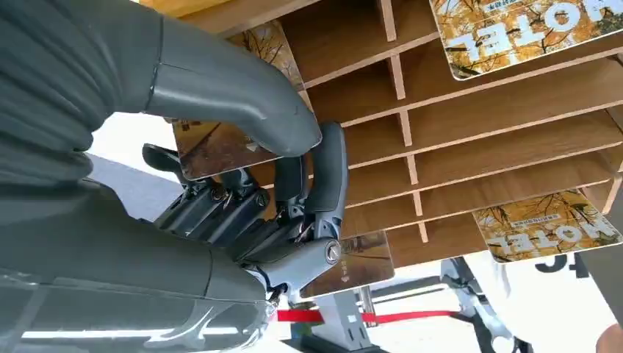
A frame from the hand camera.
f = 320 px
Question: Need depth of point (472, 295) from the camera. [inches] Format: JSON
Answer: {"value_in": 67.9}

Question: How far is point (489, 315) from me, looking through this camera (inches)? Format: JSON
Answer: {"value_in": 64.9}

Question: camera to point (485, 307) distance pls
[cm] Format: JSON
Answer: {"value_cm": 167.3}

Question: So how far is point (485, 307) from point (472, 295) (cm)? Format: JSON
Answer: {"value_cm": 7.9}

